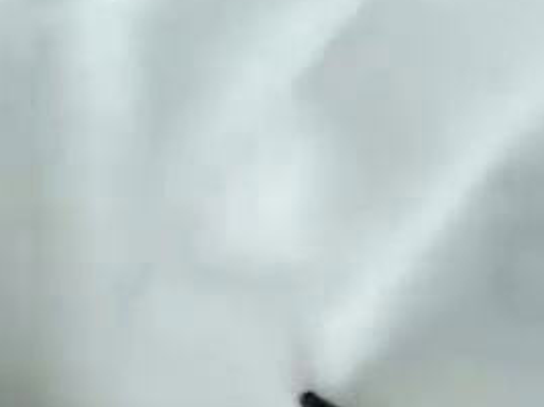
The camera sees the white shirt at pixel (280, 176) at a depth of 11.4 cm.
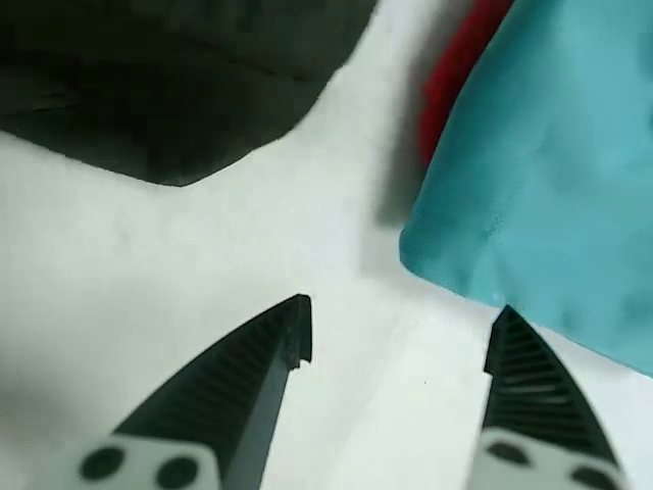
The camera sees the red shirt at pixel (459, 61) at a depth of 17.2 cm.
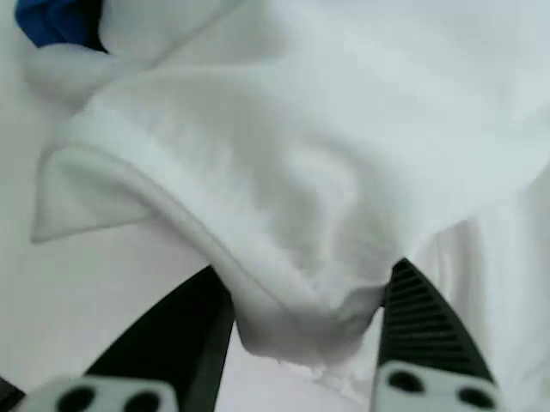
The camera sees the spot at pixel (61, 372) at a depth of 17.9 cm.
